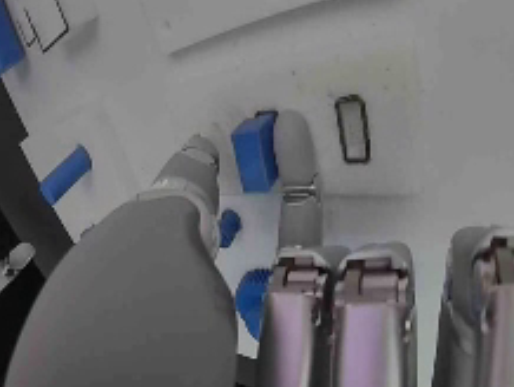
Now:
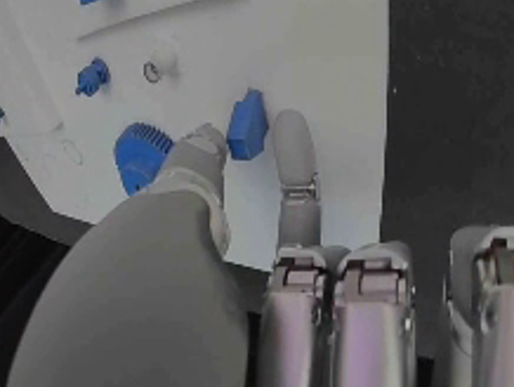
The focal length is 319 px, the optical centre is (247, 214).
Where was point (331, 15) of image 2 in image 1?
[482, 218]
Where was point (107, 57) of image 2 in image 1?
[240, 212]
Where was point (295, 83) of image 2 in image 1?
[439, 264]
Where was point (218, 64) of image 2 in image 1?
[368, 242]
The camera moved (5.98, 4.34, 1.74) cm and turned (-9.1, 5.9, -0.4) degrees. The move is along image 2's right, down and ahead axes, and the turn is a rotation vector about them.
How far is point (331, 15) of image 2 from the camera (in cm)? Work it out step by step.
Match in image 1: (482, 218)
Lens distortion: too large to triangulate
Depth ≈ 11.0 cm
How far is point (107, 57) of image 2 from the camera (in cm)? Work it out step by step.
Match in image 1: (240, 212)
Lens distortion: too large to triangulate
Depth ≈ 17.2 cm
